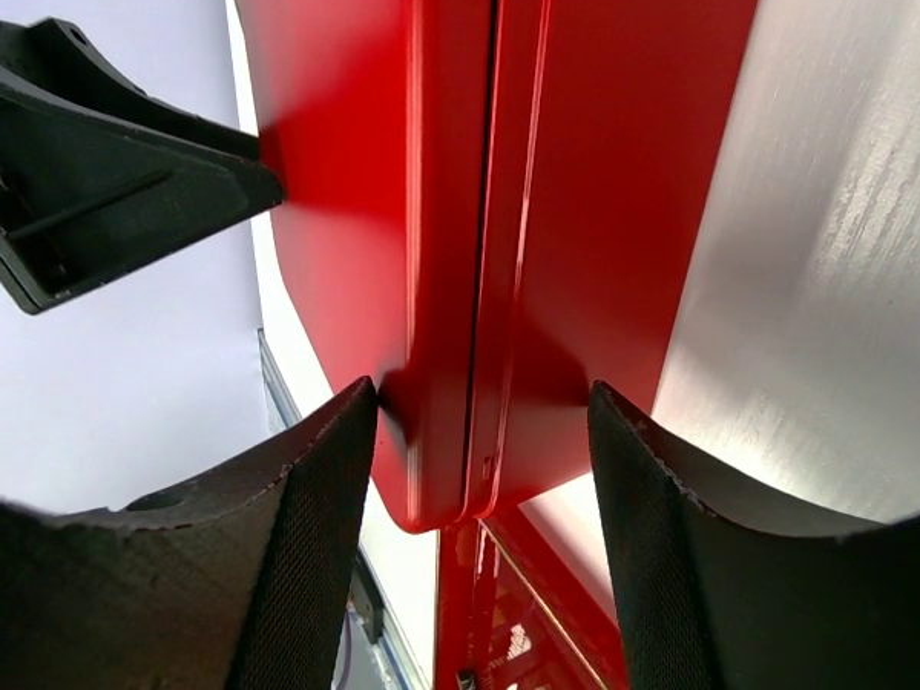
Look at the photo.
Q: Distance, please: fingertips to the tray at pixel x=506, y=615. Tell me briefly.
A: That's about 0.18 meters.
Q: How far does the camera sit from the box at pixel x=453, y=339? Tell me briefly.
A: Approximately 0.12 meters.
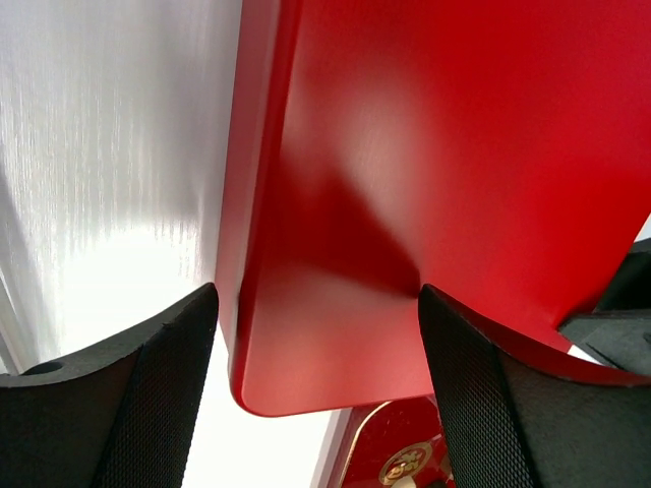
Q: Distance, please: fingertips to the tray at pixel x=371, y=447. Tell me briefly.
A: That's about 0.22 meters.
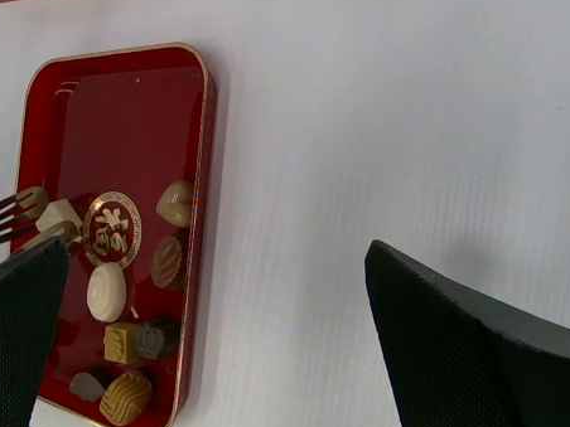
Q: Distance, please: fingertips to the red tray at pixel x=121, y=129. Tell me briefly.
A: That's about 0.21 meters.
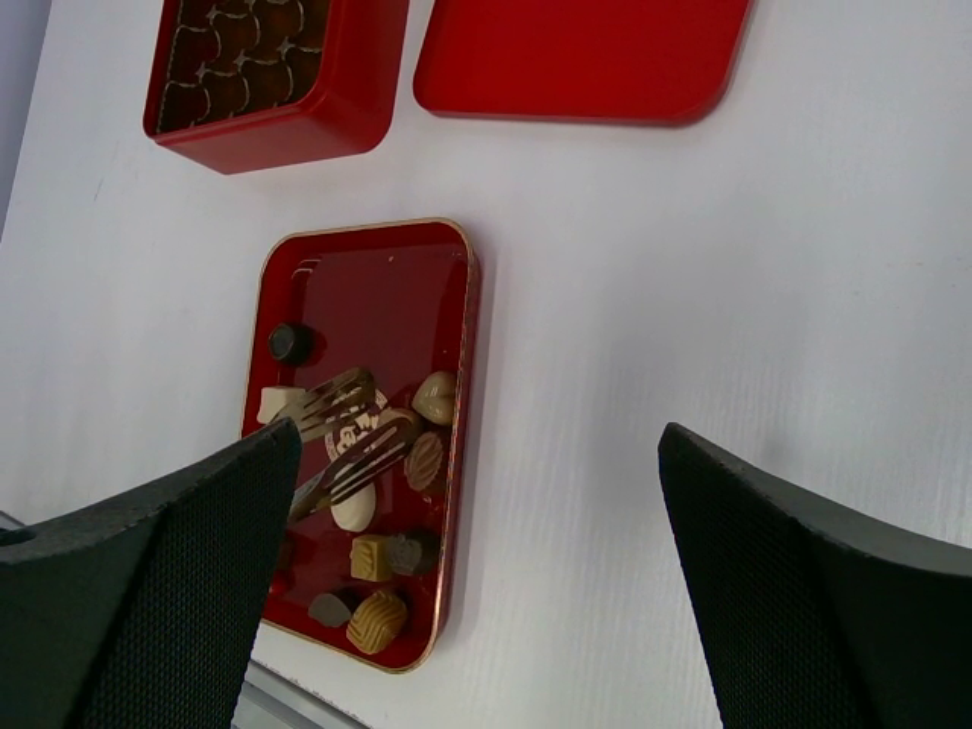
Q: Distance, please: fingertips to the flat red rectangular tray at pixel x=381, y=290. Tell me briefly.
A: That's about 0.23 meters.
